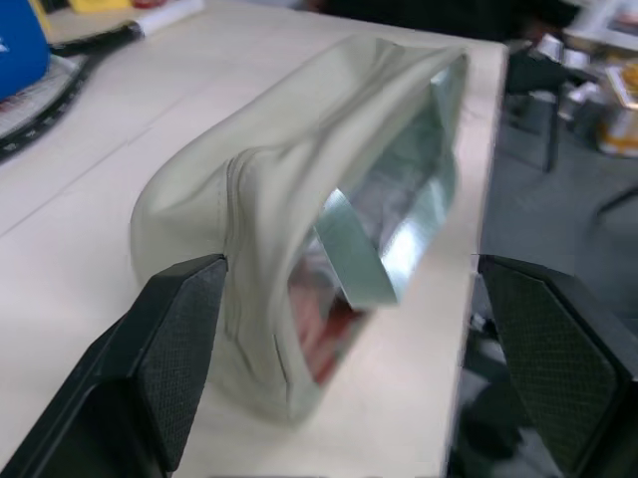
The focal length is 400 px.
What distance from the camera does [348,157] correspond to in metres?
0.15

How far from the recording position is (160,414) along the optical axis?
0.211 ft

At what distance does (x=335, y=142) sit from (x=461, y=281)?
200mm

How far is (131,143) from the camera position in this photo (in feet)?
1.36

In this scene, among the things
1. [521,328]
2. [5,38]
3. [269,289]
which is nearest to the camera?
[521,328]

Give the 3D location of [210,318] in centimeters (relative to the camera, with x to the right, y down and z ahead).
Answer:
(-2.4, 1.7, 8.9)

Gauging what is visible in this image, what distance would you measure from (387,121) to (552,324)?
0.13m

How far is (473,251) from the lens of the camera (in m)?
0.33

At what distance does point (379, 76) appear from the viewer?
22.8cm

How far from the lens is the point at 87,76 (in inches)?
19.53

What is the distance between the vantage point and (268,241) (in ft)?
0.42

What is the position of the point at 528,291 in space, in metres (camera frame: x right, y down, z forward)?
(0.043, 0.010, 0.080)

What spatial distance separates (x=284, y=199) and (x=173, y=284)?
6.5 cm

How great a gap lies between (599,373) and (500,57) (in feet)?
2.82

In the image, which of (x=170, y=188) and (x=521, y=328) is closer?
(x=521, y=328)

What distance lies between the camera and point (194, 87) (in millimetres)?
506

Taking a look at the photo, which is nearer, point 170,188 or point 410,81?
point 170,188

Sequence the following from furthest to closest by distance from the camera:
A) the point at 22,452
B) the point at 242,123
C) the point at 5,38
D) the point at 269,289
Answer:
1. the point at 5,38
2. the point at 242,123
3. the point at 269,289
4. the point at 22,452

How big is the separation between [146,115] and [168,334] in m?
0.45

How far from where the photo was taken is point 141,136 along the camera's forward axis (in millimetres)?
423

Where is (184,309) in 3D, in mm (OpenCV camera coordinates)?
(-25, 13, 75)

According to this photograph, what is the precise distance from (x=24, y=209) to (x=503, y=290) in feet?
1.29

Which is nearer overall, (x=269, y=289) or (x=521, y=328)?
(x=521, y=328)
